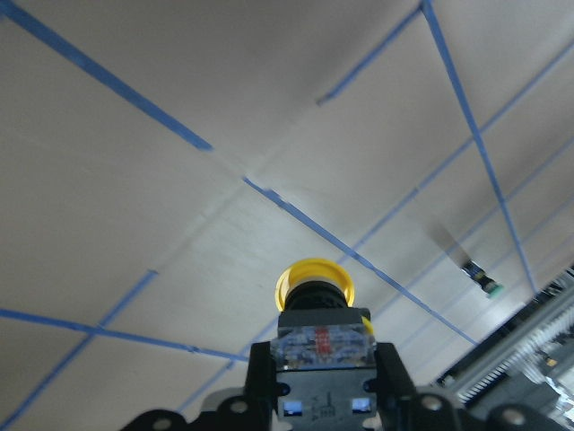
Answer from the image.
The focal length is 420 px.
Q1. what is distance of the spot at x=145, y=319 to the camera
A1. 0.490 m

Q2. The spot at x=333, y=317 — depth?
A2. 0.158 m

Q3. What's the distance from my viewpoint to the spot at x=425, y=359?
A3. 1.152 m

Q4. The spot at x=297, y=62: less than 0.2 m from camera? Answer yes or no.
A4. No

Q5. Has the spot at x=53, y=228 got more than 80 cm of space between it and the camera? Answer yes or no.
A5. No

